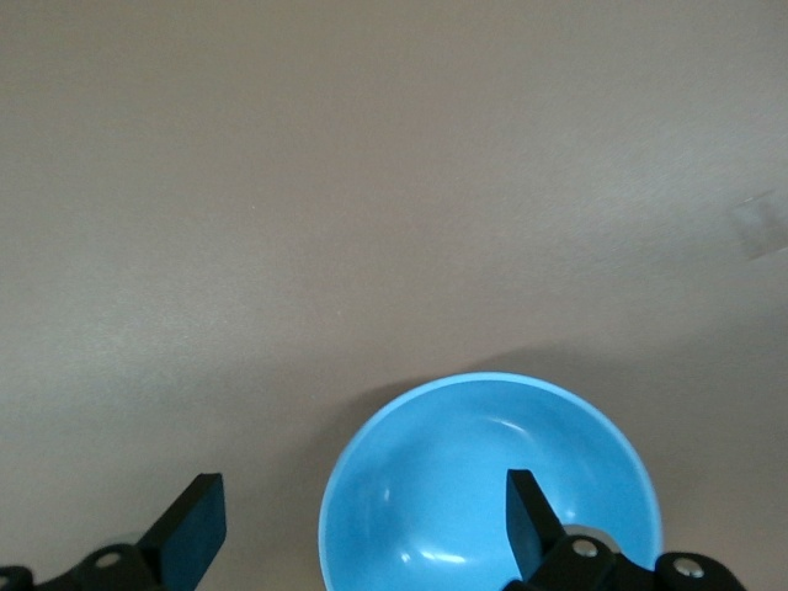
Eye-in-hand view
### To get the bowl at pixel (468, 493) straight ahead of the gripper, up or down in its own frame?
down

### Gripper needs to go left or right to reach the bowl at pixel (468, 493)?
right

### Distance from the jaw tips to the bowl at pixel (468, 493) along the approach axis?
2.5 inches

